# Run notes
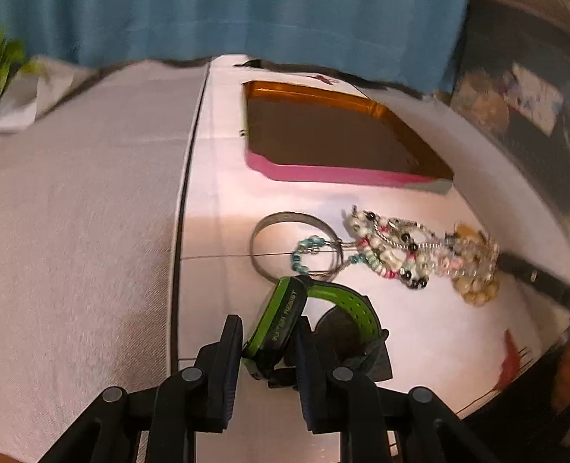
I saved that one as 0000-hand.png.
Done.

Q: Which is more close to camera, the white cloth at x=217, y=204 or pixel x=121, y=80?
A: It's the white cloth at x=217, y=204.
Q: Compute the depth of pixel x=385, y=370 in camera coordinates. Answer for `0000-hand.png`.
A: Looks like 0.134m.
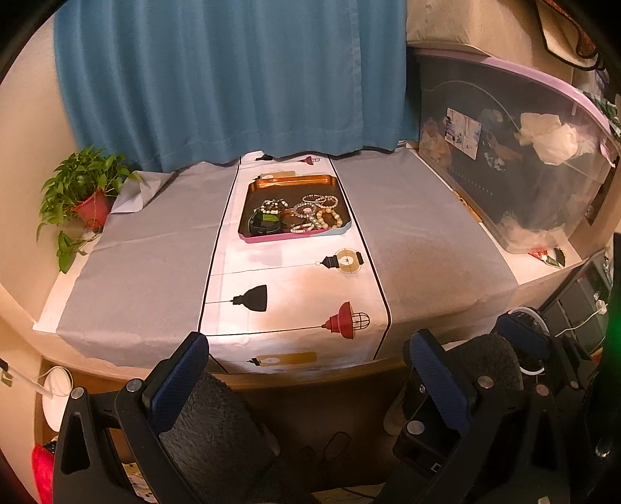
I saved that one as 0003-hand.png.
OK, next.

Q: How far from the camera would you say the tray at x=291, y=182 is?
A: Close to 0.678m.
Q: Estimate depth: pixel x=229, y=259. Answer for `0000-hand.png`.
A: Around 0.172m.
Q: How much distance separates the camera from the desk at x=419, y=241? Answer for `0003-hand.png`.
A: The camera is 0.490m from the desk at x=419, y=241.
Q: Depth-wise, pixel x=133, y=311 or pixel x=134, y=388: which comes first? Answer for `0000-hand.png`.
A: Should be pixel x=134, y=388.
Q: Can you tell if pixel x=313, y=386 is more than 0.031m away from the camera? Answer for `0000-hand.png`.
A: yes
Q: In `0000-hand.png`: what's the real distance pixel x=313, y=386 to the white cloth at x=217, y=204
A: Roughly 0.162m in a straight line.
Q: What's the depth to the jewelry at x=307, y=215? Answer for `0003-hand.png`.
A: That's 0.556m.
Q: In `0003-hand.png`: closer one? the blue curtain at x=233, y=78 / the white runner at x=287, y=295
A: The white runner is nearer.
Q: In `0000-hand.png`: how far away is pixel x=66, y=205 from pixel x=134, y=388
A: Close to 0.179m.
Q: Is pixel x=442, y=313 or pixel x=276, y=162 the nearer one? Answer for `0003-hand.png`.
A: Pixel x=442, y=313 is in front.
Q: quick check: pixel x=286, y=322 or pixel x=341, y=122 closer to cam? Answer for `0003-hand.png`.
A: That's pixel x=286, y=322.
